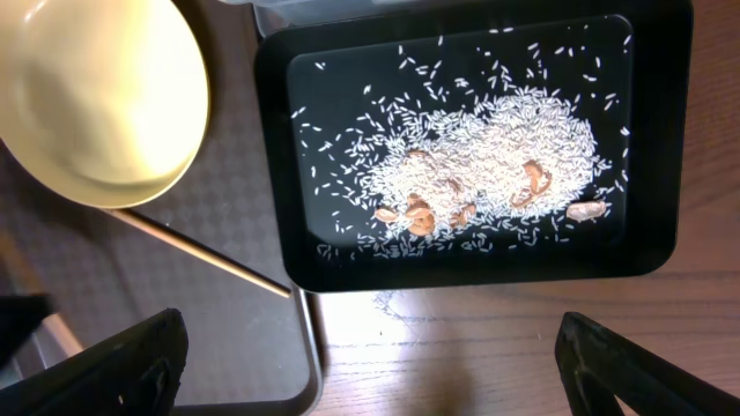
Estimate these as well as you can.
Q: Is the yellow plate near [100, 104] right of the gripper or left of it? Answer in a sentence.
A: In this image, the yellow plate near [100, 104] sits on the gripper's left.
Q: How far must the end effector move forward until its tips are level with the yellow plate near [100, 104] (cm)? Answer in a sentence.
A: Moving straight along its axis, the tool tip reaches the level of the yellow plate near [100, 104] after 23.8 cm.
